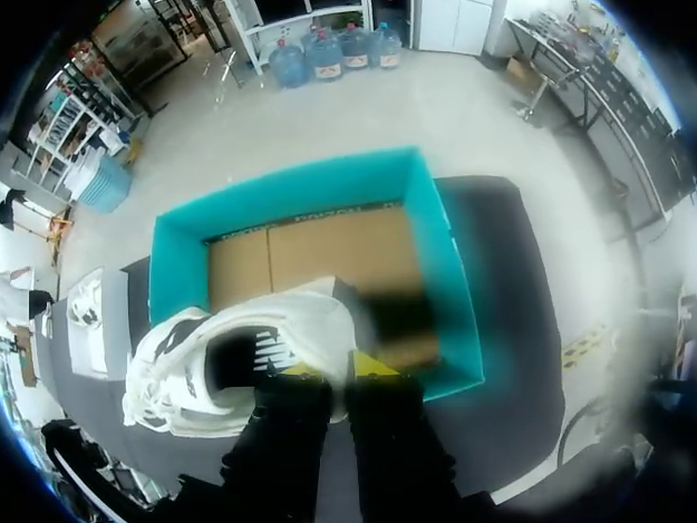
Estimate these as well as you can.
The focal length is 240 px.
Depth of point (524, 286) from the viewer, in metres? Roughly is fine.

0.35 m from the camera.

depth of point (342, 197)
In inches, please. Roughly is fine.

Its depth is about 14 in.

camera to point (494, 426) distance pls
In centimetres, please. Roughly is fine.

29 cm.

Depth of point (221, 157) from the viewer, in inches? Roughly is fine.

It's roughly 58 in from the lens.

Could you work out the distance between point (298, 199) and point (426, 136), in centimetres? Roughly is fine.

I get 136 cm.

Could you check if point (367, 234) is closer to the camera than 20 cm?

no

